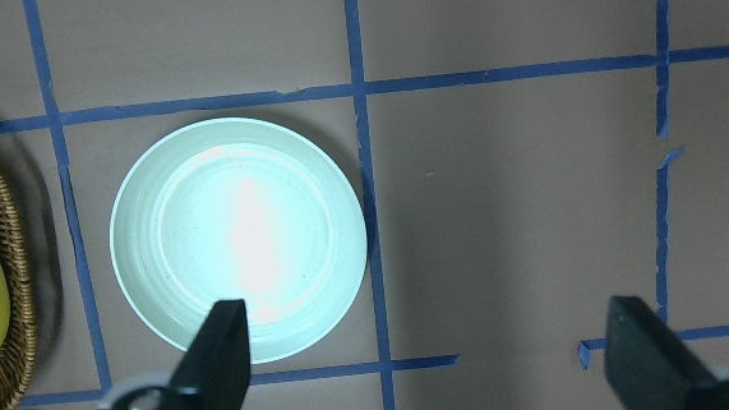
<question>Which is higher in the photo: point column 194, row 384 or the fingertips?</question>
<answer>The fingertips.</answer>
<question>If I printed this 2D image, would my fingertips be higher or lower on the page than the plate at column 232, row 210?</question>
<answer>Lower.</answer>
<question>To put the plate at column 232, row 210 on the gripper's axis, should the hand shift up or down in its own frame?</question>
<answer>Down.</answer>
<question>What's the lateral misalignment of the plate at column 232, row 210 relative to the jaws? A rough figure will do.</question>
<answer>14 cm to the left.</answer>
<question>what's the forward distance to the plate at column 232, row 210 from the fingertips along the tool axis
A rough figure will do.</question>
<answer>31 cm.</answer>
